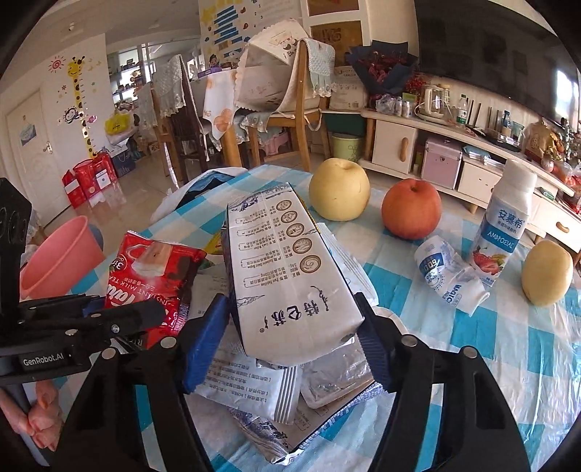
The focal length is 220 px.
Input: What would you say the width of the white milk carton near (295, 310) is?
Output: 54 millimetres
Input: depth check: the white milk carton near (295, 310) vs the red wrapper near (146, 269), which is farther
Output: the red wrapper
